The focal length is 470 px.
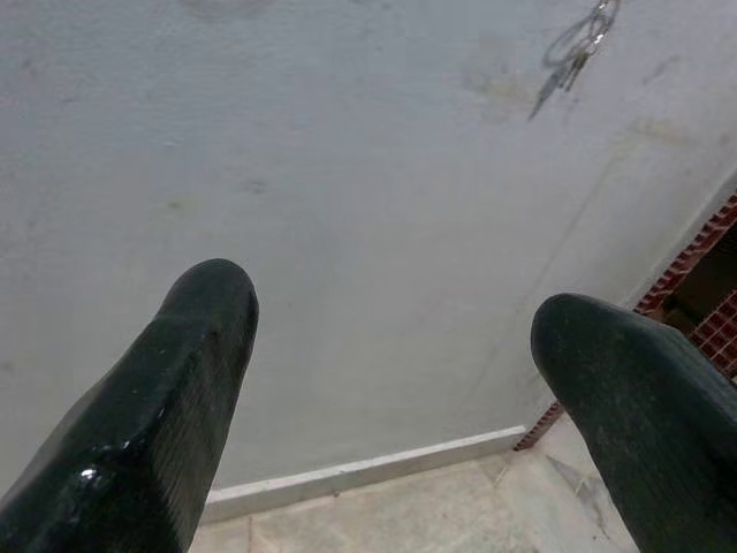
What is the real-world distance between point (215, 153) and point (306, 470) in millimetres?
641

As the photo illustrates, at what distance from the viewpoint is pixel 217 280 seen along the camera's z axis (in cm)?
9.2

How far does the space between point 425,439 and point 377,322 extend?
435 mm

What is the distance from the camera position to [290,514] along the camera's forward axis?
0.863 meters

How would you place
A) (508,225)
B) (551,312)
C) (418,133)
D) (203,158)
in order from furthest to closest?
1. (508,225)
2. (418,133)
3. (203,158)
4. (551,312)

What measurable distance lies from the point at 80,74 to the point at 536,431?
1.117 meters

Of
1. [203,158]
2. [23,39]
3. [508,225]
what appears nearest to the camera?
[23,39]

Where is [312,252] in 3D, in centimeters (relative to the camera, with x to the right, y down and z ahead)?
(-6.2, -2.3, 50.6)

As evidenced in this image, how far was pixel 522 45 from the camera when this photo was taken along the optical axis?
44.0cm

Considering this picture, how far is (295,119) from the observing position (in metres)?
0.400

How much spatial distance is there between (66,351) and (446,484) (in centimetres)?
82.0

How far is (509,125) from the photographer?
0.499m

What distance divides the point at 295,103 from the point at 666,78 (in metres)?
0.451

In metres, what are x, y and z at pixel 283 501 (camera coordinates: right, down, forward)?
(-0.158, 0.418, 0.857)

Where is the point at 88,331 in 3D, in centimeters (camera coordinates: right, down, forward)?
(-27.4, 5.6, 45.5)

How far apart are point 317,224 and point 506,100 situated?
230mm

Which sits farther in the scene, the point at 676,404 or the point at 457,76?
the point at 457,76

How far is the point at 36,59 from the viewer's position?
0.990ft

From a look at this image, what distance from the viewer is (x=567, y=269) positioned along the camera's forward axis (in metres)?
0.750

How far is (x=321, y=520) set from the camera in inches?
34.41

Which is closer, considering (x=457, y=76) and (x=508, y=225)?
(x=457, y=76)

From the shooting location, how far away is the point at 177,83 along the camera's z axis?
0.345 m

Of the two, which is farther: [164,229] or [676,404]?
[164,229]
